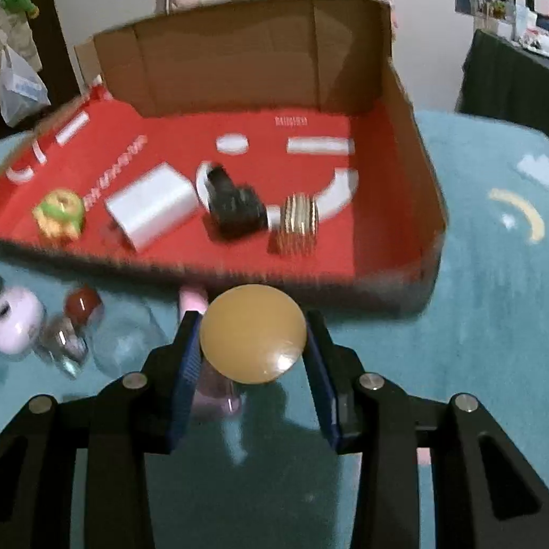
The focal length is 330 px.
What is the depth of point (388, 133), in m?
0.254
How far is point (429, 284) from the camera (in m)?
0.132
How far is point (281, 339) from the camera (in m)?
0.107
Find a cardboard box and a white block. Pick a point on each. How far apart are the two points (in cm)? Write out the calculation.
Cardboard box: at (310, 54), depth ≈ 30.3 cm
White block: at (160, 201), depth ≈ 22.1 cm
Difference in the image plane ≈ 21.1 cm
Depth difference = 30.3 − 22.1 = 8.2 cm
Distance = √(difference in the image plane² + depth difference²) = √(21.1² + 8.2²) = 22.6 cm
